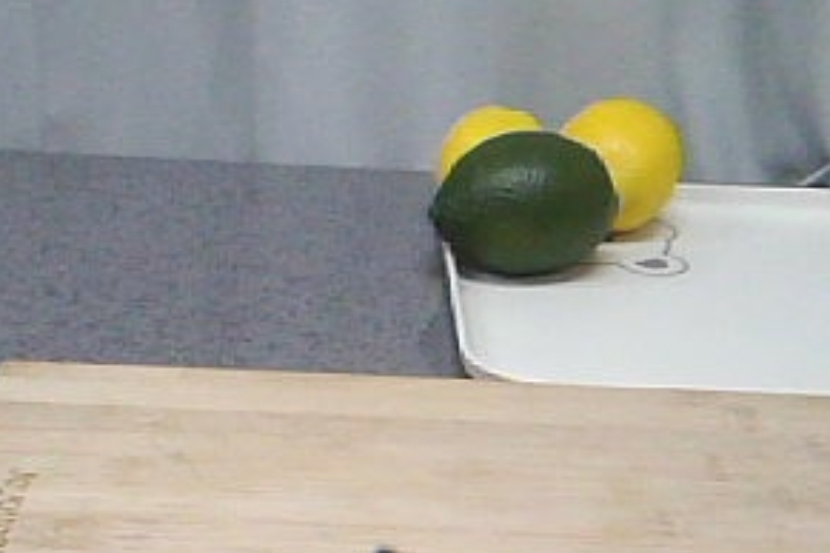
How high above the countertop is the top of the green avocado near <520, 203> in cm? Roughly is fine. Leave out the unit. 6
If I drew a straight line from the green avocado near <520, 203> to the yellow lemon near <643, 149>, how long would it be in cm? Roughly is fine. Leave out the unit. 10
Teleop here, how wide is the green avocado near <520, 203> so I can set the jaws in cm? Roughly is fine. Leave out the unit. 8
